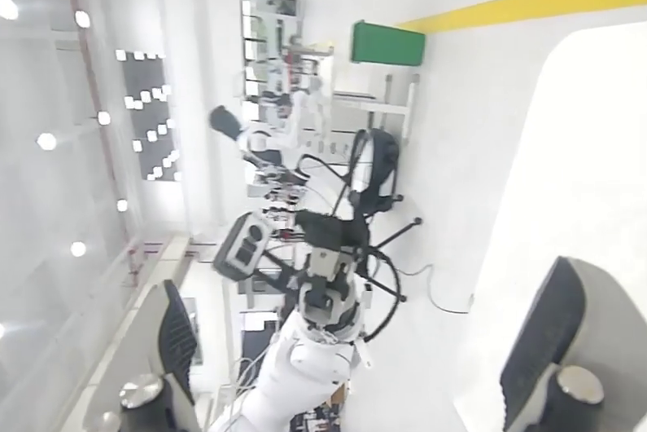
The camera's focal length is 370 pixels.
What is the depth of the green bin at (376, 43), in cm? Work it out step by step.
True size: about 50.2 cm
Opposite edges: (352, 41), (424, 46)
Apparent size = sqrt((424 - 352)^2 + (46 - 41)^2) = 72 px
Depth = focal length * true size / apparent size = 370 * 50.2 / 72 = 258.0 cm
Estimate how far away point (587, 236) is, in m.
0.382
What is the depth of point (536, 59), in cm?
142.2
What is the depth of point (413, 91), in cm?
269.0
